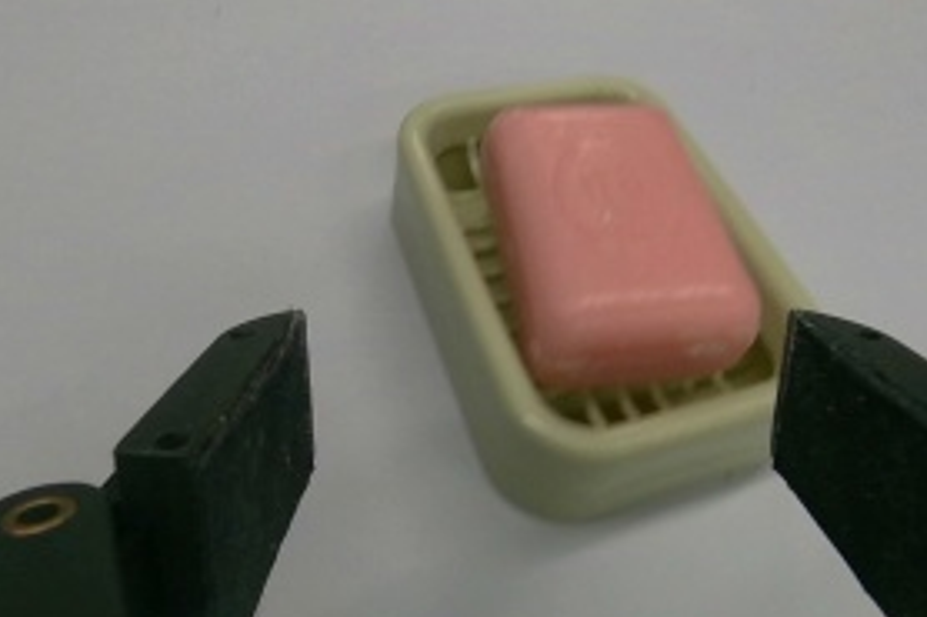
Across, is the pink soap bar bigger than 0.1 metres? (yes/no) Answer: No
